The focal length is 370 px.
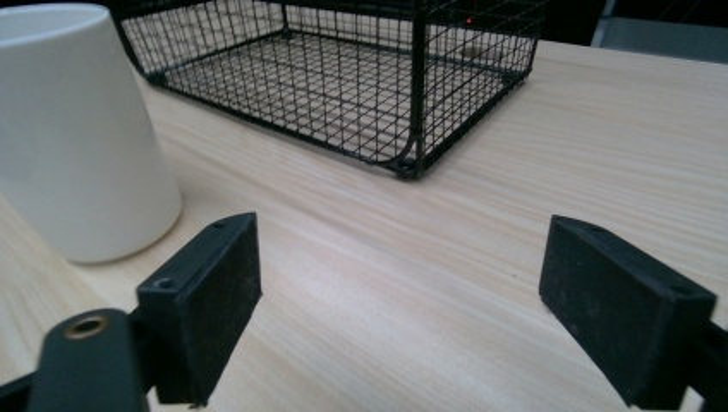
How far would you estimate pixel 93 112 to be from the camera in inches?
5.76

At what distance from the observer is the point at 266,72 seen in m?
0.38

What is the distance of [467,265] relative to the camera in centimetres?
17.6

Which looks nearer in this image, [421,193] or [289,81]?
[421,193]

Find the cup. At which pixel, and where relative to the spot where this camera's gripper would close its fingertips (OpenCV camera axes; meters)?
(74, 129), offset (-0.121, -0.036, 0.031)

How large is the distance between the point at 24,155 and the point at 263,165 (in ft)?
0.41

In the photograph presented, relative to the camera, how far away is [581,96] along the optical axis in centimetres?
31.5

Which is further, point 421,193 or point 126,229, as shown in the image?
point 421,193

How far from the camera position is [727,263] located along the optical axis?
17.1cm

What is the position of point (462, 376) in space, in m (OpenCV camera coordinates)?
(0.036, 0.062, 0.135)

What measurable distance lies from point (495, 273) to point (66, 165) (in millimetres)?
187

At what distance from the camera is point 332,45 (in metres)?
0.44

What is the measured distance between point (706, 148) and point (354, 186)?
0.24 m

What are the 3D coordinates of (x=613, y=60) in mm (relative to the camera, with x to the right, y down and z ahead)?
(254, -147, 375)

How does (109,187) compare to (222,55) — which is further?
(222,55)

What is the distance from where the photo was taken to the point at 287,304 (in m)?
0.16

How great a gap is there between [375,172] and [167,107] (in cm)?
21.5

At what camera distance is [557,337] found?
0.477 feet
